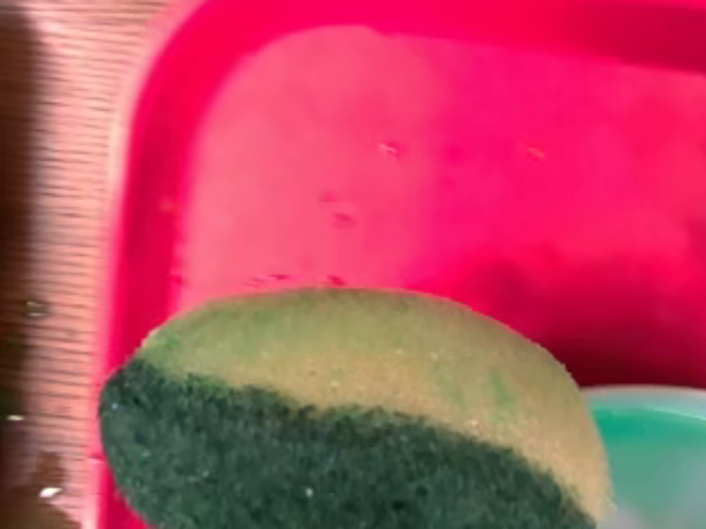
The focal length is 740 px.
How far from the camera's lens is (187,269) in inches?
6.93

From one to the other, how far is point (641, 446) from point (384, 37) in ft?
0.36

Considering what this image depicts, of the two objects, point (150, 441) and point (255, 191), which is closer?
point (150, 441)

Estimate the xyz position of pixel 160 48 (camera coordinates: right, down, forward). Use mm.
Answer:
(-40, -44, 154)

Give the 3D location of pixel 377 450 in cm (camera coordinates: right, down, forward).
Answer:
(0.2, 1.8, 7.0)

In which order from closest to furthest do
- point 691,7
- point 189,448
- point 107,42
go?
point 189,448, point 691,7, point 107,42

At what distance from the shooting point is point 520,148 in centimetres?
17.0

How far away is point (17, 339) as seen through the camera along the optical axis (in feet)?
0.60

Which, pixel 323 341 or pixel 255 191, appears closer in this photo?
pixel 323 341

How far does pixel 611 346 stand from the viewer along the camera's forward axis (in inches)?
6.92

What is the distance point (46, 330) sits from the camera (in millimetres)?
183

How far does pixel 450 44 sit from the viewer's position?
16.7cm

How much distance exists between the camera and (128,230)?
0.16m

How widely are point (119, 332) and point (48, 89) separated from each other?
60 mm

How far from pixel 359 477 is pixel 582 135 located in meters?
0.12

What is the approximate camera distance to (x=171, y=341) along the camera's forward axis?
0.07 m

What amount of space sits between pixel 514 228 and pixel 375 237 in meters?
0.03

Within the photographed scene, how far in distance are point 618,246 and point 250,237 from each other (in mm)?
85

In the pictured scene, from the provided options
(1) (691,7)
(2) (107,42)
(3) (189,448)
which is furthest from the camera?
(2) (107,42)

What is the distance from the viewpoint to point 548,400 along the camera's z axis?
0.263ft

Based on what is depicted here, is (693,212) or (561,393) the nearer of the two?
(561,393)

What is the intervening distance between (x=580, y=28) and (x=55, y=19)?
0.385 ft

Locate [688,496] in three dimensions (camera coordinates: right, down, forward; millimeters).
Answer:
(80, 55, 173)
